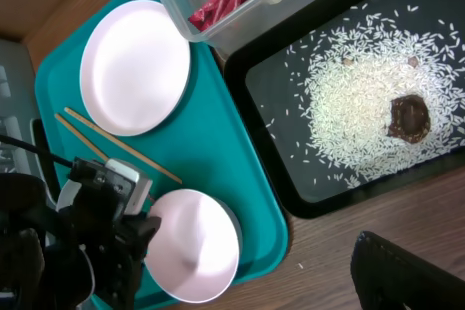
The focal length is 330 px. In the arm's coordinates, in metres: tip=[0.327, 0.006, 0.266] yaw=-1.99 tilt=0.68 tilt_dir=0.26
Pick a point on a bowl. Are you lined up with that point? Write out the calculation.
Bowl: pixel (192, 258)
Where the gripper would land if it went straight down: (315, 182)
Gap right in the image ≈ -0.138 m
Gap up in the image ≈ -0.093 m
Image right, in the arm's axes = (cos(yaw), sin(yaw)) = (cos(-1.99), sin(-1.99)) = (-0.407, -0.913)
Image up, in the arm's axes = (-sin(yaw), cos(yaw)) = (0.913, -0.407)
Move = gap right × image right + gap up × image up = -0.138 × (-0.407, -0.913) + (-0.093) × (0.913, -0.407) = (-0.029, 0.164) m
Goal = tip + move = (0.327, 0.006) + (-0.029, 0.164) = (0.298, 0.170) m
Distance to move = √((-0.029)² + 0.164²) = 0.167 m
Lined up (within 0.02 m)? 0.167 ≥ 0.02, so no
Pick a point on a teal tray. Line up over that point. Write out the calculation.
Teal tray: pixel (199, 144)
Where the gripper would land if it went straight down: (315, 182)
Gap right in the image ≈ -0.137 m
Gap up in the image ≈ 0.041 m
Image right, in the arm's axes = (cos(yaw), sin(yaw)) = (cos(-1.99), sin(-1.99)) = (-0.407, -0.913)
Image up, in the arm's axes = (-sin(yaw), cos(yaw)) = (0.913, -0.407)
Move = gap right × image right + gap up × image up = -0.137 × (-0.407, -0.913) + 0.041 × (0.913, -0.407) = (0.093, 0.108) m
Goal = tip + move = (0.327, 0.006) + (0.093, 0.108) = (0.420, 0.114) m
Distance to move = √(0.093² + 0.108²) = 0.143 m
Lined up to begin with (within 0.02 m)? 0.143 ≥ 0.02, so no
